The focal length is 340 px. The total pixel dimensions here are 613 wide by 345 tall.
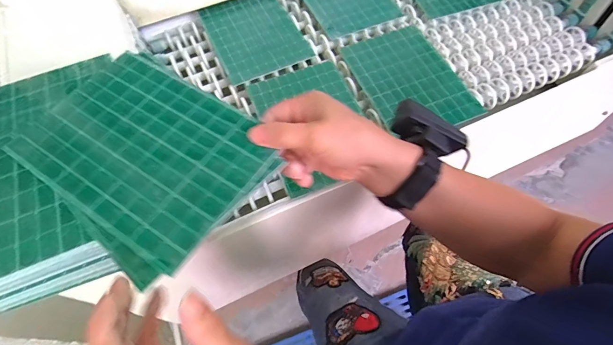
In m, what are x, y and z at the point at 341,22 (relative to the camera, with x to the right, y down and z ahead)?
(0.061, -0.258, 0.588)

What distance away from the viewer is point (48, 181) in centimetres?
28.3

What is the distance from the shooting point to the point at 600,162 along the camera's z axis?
149.3 centimetres

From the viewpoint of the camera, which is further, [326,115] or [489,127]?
[489,127]

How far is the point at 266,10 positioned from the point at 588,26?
0.556 meters

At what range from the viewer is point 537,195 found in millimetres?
1438

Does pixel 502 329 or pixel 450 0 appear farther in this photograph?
pixel 450 0

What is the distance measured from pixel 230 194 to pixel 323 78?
1.026ft

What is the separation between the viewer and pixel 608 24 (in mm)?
545

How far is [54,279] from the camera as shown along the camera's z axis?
281mm

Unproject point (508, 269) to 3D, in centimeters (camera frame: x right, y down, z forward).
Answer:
(20.8, 10.0, 34.1)

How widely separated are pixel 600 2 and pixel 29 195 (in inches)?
31.81

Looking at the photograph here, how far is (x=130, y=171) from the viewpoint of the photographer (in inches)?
11.11

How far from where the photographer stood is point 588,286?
24.8cm

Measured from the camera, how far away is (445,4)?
59.5 centimetres

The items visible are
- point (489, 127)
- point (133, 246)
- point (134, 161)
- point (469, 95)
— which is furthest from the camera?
point (489, 127)

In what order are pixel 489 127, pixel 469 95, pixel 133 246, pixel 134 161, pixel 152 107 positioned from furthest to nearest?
1. pixel 489 127
2. pixel 469 95
3. pixel 152 107
4. pixel 134 161
5. pixel 133 246

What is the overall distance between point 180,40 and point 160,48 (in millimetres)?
38

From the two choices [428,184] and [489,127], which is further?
[489,127]

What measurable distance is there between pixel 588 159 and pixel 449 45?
1412 mm

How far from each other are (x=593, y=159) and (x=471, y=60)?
55.88 inches

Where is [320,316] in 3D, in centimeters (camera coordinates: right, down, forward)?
(2.8, 27.1, 63.6)

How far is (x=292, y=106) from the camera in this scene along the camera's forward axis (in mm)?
294
